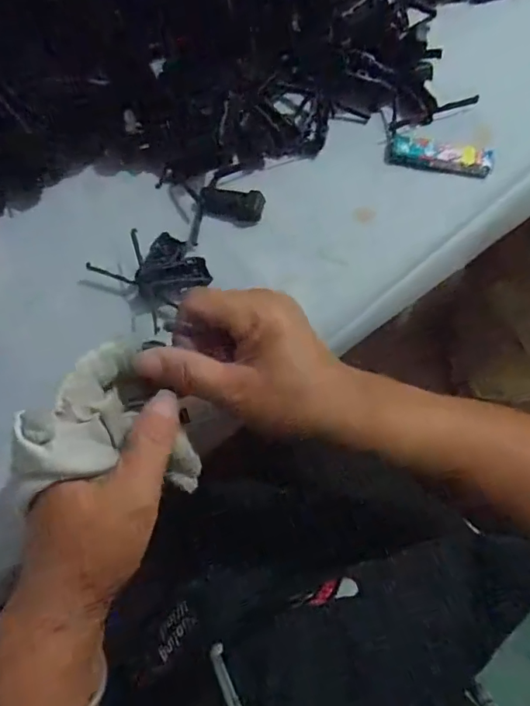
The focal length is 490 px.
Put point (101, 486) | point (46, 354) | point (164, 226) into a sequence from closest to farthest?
point (101, 486)
point (46, 354)
point (164, 226)

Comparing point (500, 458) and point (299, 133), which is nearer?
point (500, 458)

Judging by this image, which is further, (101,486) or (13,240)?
(13,240)

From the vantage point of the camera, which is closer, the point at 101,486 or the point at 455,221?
the point at 101,486

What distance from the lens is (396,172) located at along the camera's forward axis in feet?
1.30

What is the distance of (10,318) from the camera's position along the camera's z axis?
35.2 centimetres

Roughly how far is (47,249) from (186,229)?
4.23 inches

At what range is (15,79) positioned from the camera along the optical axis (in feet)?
1.20

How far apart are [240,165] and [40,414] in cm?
26.4

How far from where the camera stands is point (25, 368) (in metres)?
0.34

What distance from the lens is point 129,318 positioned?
35.7cm

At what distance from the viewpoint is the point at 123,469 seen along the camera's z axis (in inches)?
8.98

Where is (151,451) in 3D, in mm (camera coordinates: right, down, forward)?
(-54, 47, 236)

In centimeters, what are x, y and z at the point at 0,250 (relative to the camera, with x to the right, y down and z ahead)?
(-20.2, -7.8, 37.6)

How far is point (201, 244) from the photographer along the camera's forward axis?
371 millimetres

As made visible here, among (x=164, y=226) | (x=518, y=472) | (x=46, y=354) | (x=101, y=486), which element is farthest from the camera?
(x=164, y=226)

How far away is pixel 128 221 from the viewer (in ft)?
1.27

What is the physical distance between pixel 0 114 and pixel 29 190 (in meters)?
0.06

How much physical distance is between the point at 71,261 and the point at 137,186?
0.08m

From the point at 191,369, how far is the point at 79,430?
0.194 feet

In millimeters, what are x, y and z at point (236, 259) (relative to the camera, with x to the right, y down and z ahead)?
(-22, -71, 371)

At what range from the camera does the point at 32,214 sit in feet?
1.28

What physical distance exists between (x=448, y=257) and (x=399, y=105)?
0.448ft
